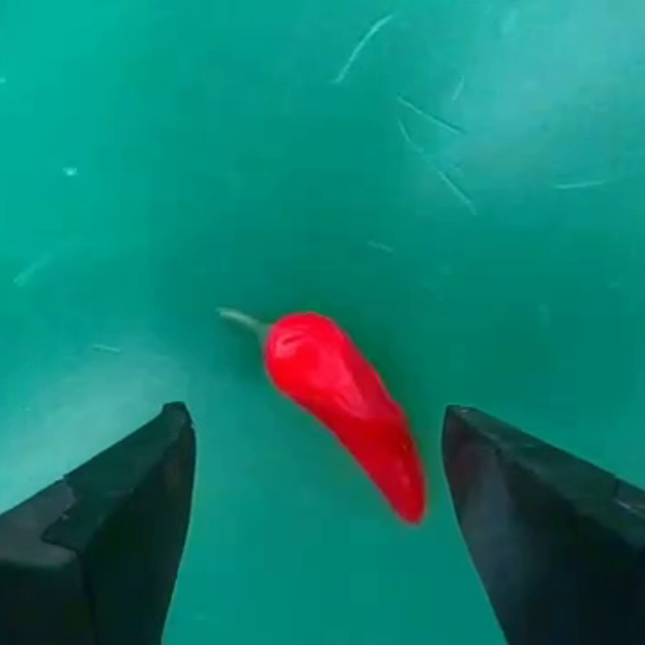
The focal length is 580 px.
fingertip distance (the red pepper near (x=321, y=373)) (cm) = 1.1
